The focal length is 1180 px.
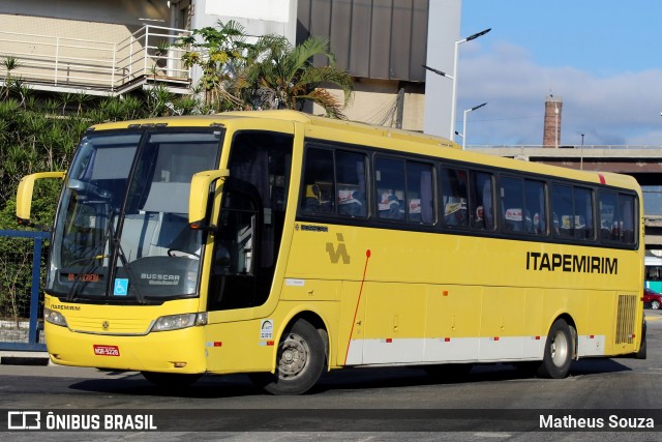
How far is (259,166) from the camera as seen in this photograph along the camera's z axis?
1418cm

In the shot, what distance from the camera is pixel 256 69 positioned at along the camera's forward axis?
2931 cm

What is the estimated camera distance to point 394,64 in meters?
35.3

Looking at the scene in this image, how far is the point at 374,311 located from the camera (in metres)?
16.0

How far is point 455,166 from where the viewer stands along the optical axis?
1772 centimetres

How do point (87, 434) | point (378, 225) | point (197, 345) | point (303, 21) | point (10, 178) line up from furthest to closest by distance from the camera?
point (303, 21), point (10, 178), point (378, 225), point (197, 345), point (87, 434)

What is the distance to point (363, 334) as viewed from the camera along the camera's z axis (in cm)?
1580

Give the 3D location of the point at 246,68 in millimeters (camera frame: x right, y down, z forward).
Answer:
(-2134, -3849, 29766)

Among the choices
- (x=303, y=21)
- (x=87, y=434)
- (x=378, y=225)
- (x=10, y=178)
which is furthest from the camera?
(x=303, y=21)

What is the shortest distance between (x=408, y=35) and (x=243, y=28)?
19.4ft

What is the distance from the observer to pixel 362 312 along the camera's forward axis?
15.8 metres

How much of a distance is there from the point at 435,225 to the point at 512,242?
2233 mm

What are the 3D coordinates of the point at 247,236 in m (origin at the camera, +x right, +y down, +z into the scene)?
(-0.99, 0.18, 13.98)

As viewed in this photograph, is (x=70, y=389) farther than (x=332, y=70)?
No

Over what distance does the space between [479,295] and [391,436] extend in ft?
24.4

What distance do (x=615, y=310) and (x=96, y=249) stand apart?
37.2ft

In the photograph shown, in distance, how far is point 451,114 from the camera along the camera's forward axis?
124 ft

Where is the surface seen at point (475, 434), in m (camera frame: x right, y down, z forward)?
(1.39, 2.05, 11.34)

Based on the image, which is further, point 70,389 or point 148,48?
point 148,48

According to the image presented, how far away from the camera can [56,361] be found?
14000 millimetres

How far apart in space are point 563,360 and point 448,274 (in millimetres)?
4024

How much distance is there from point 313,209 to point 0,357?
22.1ft

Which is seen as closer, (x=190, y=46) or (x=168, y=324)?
(x=168, y=324)
